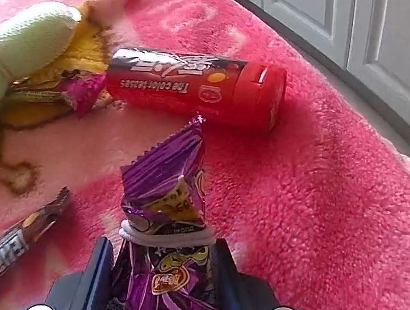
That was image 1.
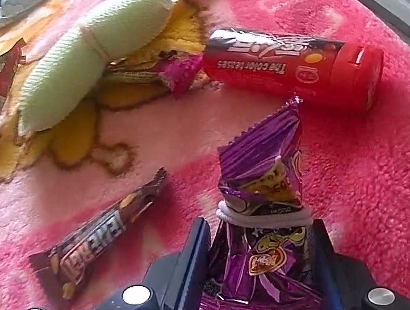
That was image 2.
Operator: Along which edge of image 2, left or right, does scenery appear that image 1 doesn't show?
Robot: left
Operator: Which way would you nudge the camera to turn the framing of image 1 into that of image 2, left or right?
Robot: left
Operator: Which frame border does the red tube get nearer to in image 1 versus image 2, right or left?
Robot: left
